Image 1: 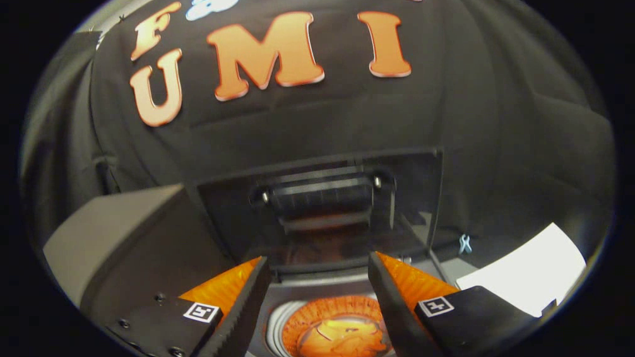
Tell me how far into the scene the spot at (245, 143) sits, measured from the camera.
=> around 67.8 cm
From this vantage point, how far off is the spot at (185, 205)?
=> around 29.9 cm
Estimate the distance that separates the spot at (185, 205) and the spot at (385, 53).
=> around 75.6 cm
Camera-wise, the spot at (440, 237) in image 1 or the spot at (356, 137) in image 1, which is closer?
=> the spot at (356, 137) in image 1
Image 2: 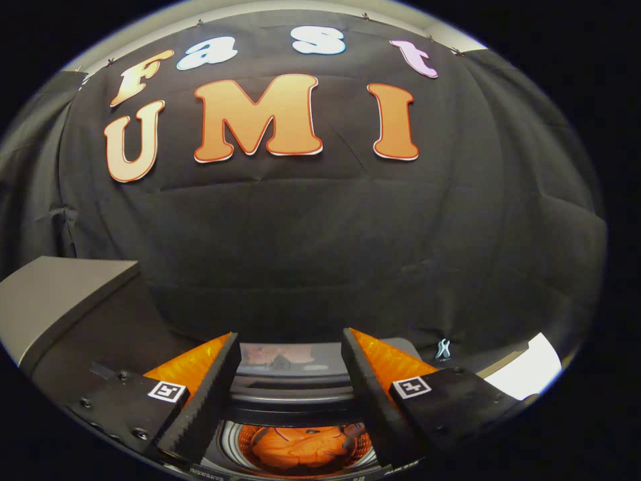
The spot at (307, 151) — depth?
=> around 55.8 cm
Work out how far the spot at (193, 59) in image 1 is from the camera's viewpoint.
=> around 51.0 cm
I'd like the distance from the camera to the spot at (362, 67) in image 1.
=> around 56.7 cm
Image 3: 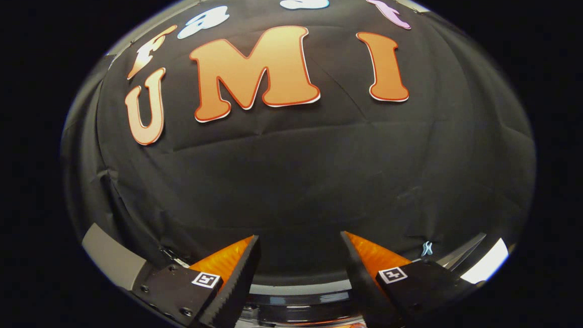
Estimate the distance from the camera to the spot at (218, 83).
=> around 38.5 cm
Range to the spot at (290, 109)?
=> around 42.2 cm
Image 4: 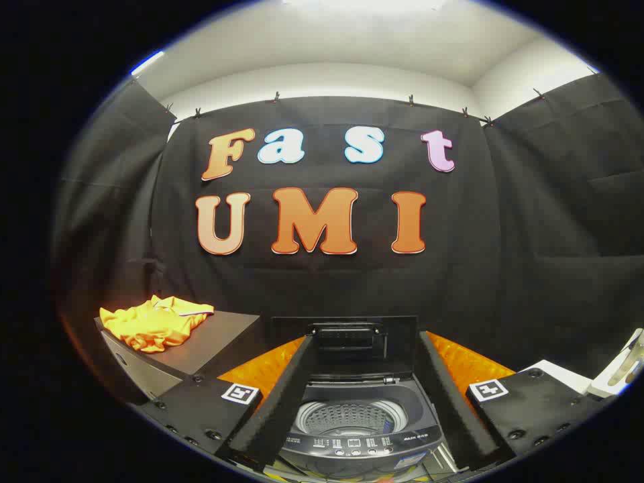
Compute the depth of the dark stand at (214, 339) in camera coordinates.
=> around 38.0 cm
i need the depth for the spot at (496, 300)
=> around 83.7 cm
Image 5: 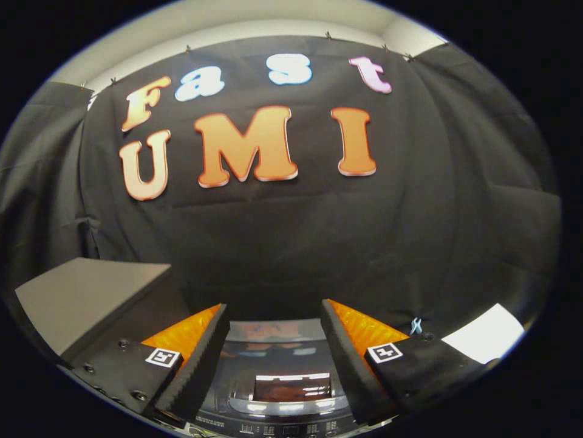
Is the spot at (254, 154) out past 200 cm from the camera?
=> no
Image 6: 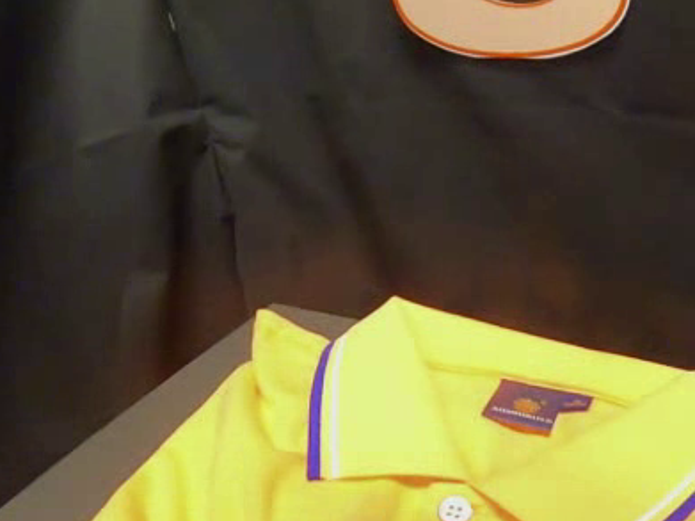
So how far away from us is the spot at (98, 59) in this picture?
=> around 61.0 cm
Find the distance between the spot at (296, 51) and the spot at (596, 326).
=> around 57.9 cm
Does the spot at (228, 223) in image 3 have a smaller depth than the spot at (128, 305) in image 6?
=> yes
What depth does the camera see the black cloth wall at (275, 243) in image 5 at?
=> around 74.4 cm
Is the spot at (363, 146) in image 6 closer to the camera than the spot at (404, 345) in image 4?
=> no
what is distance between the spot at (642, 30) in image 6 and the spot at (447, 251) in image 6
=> around 41.8 cm
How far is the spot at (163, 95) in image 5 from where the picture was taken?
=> around 57.7 cm
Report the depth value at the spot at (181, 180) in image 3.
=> around 51.9 cm
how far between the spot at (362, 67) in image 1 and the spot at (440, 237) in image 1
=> around 103.4 cm
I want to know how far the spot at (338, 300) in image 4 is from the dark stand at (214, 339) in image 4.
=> around 63.3 cm
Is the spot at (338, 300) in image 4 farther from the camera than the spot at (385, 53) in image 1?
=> yes
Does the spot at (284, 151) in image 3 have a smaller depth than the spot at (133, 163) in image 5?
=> yes
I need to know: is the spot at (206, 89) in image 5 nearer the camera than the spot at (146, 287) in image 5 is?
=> no
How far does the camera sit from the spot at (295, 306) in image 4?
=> around 94.3 cm
